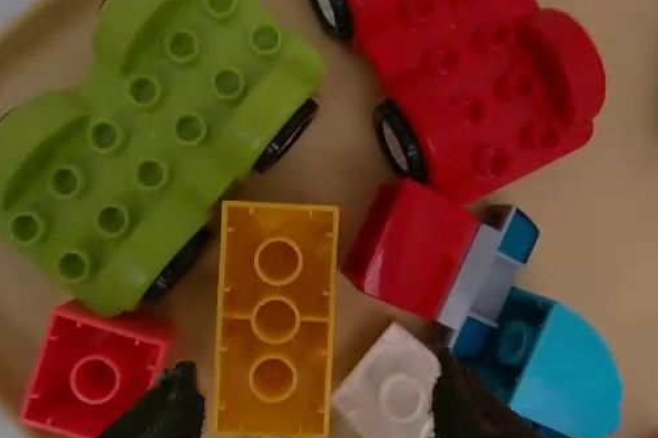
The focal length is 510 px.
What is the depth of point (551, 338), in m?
0.138
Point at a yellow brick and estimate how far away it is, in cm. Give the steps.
Position in the image: (277, 319)
Opposite edges: (271, 437), (279, 204)
Size in pixels = √((279 - 271)² + (437 - 204)²) = 233 px
Physical size ≈ 6.4 cm
Distance = focal length · physical size / size in pixels = 510 · 6.4 / 233 = 14.0 cm
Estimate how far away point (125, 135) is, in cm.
14.3
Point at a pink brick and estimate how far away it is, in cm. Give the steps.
Position in the image: (96, 370)
Opposite edges: (76, 437), (115, 318)
Size in pixels = √((115 - 76)² + (437 - 318)²) = 125 px
Physical size ≈ 3.3 cm
Distance = focal length · physical size / size in pixels = 510 · 3.3 / 125 = 13.5 cm
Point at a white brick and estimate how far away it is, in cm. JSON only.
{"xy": [396, 398], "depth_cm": 14.6}
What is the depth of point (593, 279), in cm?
17.3
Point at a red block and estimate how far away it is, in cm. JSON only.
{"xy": [414, 247], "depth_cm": 14.1}
